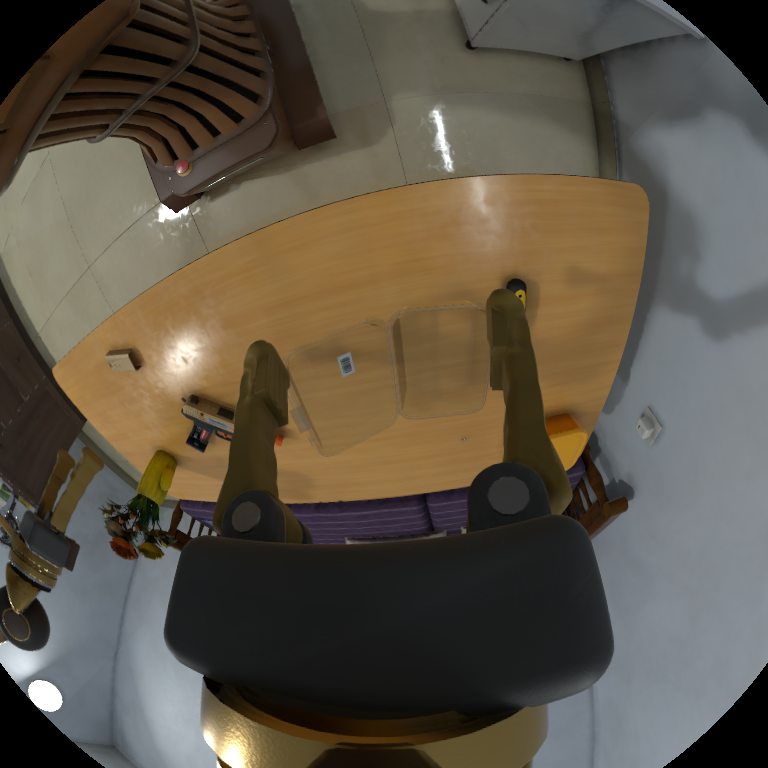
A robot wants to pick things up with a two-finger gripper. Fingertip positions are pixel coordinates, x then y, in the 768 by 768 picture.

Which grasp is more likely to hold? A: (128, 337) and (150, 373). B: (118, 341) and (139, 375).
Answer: B

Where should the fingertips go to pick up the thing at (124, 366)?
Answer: [[111, 341], [132, 374]]

